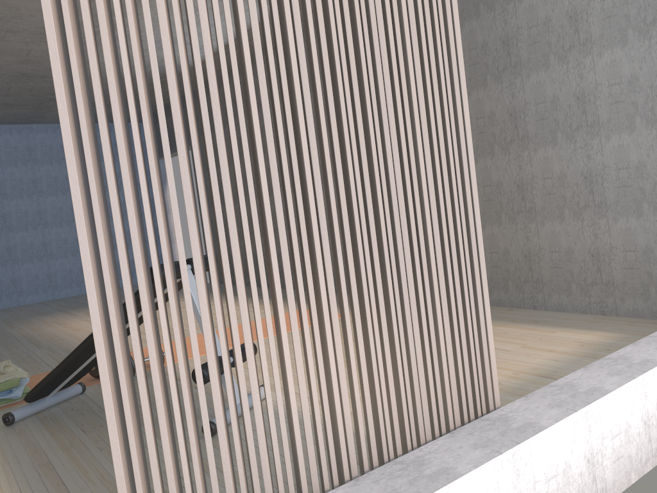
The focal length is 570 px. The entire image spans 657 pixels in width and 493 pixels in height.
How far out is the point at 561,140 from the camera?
3702 millimetres

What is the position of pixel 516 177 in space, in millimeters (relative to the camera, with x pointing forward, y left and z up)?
(4012, -1328, 486)

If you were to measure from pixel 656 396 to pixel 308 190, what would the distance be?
4.51ft

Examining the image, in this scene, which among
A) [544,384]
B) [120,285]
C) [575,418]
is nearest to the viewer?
[575,418]

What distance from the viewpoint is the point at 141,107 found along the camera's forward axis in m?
1.09

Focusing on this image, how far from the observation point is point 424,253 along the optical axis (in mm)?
1528

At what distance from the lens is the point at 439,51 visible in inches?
62.1

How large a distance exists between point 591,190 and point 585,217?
181 millimetres

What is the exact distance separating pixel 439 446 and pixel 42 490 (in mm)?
1544

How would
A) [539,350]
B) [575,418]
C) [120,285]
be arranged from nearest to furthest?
[575,418] < [539,350] < [120,285]

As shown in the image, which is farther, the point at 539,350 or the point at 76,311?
the point at 76,311

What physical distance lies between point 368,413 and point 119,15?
1.04m

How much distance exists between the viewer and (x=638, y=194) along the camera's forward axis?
11.0ft

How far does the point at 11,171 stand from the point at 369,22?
8.82m

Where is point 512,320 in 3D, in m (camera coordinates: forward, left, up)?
(3.83, -1.24, -0.49)

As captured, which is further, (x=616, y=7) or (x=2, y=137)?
(x=2, y=137)

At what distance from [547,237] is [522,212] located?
26 cm

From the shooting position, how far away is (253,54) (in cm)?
661

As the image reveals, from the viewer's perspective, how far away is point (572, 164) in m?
3.66

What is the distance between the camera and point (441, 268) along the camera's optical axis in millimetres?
1567

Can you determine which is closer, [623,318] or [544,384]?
[544,384]

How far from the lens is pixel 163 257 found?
1114 mm

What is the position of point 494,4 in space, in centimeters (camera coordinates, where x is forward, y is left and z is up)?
(396, -115, 168)
